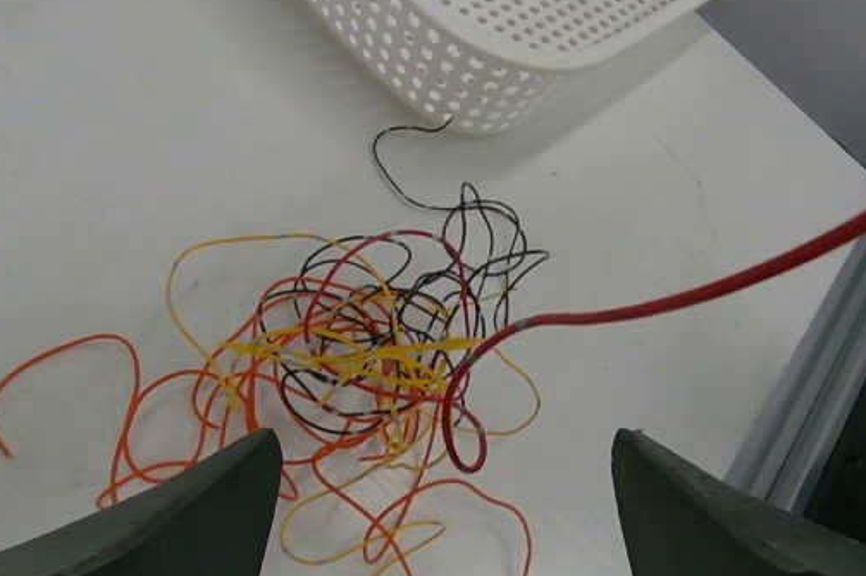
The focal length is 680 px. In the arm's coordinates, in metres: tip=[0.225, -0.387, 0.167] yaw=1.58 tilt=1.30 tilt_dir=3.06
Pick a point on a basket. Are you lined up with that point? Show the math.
Basket: pixel (474, 31)
Where the gripper would land if lowered straight down: (313, 549)
Offset right in the picture: about 0.043 m
Offset up in the picture: about 0.210 m
Picture right, in the arm's axes = (cos(yaw), sin(yaw)) = (cos(1.58), sin(1.58)) = (-0.009, 1.000)
Picture up, in the arm's axes = (-sin(yaw), cos(yaw)) = (-1.000, -0.009)
Move = offset right * picture right + offset up * picture up = 0.043 * (-0.009, 1.000) + 0.210 * (-1.000, -0.009) = (-0.210, 0.041) m
New position = tip + move = (0.225, -0.387) + (-0.210, 0.041) = (0.015, -0.346) m
Distance to move = sqrt((-0.210)^2 + 0.041^2) = 0.214 m
Lined up (within 0.02 m)? 0.214 >= 0.02, so no
